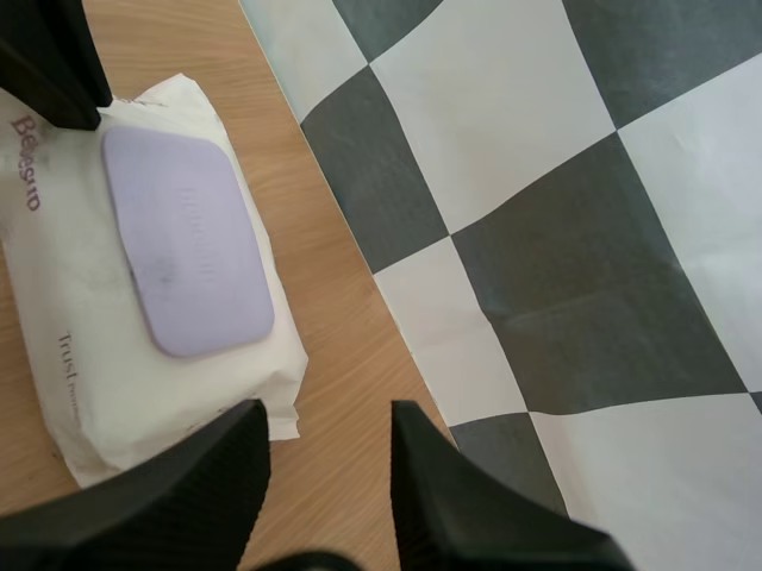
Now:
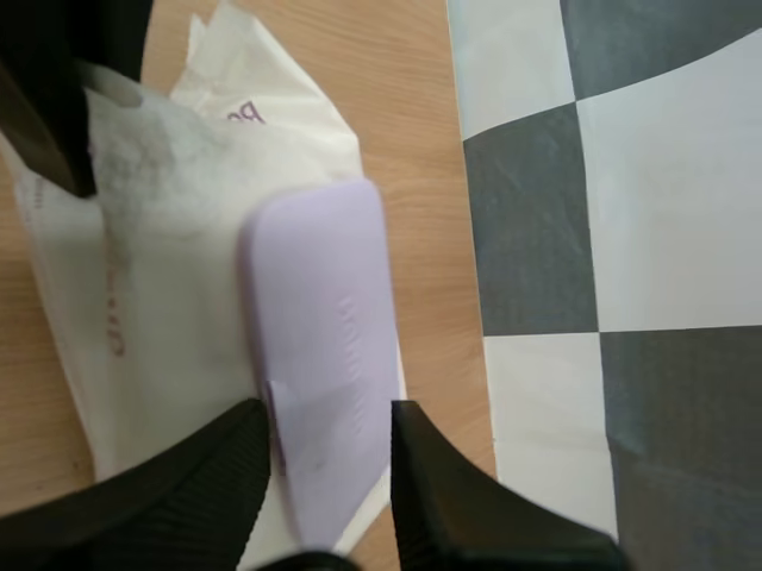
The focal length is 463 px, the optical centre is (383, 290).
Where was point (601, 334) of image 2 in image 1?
[452, 236]
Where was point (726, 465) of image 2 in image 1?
[552, 291]
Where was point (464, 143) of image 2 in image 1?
[301, 125]
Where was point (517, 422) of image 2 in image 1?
[421, 331]
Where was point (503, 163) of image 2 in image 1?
[335, 131]
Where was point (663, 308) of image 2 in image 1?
[481, 198]
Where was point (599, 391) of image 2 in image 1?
[466, 280]
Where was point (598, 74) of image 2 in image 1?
[376, 37]
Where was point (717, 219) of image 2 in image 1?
[487, 119]
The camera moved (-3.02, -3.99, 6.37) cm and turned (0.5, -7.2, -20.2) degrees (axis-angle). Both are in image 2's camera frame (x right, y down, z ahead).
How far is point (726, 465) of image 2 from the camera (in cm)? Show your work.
In image 1: (552, 291)
Lens distortion: small
Without the rotation = (552, 291) rotated by (-0.5, 7.2, 20.2) degrees = (608, 367)
Parallax in x = 608 - 726 = -118 px
Pixels from centre = 608 - 383 = 225 px
Depth = (focal length * move right - pixels from centre * move ahead) / parallax = (463 * (-3.02) - 225 * 6.37) / (-118) = (-1398.26 - 1433.25) / (-118) = -2831.51 / (-118) = 24.0 cm
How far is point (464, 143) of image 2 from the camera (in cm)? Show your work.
In image 1: (301, 125)
Lens distortion: small
Without the rotation = (301, 125) rotated by (-0.5, 7.2, 20.2) degrees = (419, 123)
Parallax in x = 419 - 464 = -45 px
Pixels from centre = 419 - 383 = 36 px
Depth = (focal length * move right - pixels from centre * move ahead) / parallax = (463 * (-3.02) - 36 * 6.37) / (-45) = (-1398.26 - 229.32) / (-45) = -1627.58 / (-45) = 36.2 cm
